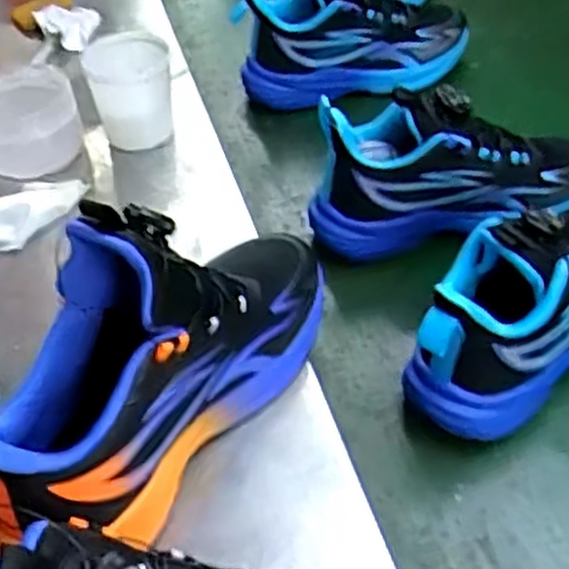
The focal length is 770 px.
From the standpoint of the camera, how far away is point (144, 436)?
1.260 feet

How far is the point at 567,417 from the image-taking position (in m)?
0.49

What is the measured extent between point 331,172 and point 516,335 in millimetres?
189

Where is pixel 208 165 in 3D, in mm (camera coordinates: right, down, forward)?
(-88, -139, 892)

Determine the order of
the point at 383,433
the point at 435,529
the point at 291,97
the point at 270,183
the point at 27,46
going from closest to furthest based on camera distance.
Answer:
the point at 435,529, the point at 383,433, the point at 270,183, the point at 291,97, the point at 27,46

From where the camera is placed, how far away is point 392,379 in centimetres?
52.1

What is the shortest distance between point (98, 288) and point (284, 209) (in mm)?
271

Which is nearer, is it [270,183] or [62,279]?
[62,279]

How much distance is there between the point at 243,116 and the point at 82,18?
0.24 metres

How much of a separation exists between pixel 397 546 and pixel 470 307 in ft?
0.46

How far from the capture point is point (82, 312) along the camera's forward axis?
0.41 metres

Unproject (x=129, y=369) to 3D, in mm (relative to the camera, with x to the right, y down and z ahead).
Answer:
(-75, 41, 370)

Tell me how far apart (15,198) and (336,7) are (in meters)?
0.33

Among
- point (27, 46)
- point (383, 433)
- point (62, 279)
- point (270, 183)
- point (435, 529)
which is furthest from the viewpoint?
point (27, 46)

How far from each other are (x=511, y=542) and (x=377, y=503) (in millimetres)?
75

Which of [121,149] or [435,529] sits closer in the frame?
[435,529]

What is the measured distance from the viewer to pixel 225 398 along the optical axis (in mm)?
453

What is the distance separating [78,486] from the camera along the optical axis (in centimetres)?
36.2

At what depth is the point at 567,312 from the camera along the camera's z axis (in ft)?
1.50

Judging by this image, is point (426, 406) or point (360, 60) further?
point (360, 60)

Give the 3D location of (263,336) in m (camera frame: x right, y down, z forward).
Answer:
(-0.013, 0.031, 0.457)

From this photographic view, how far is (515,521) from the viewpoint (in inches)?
17.55

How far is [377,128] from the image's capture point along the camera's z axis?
57.2 centimetres
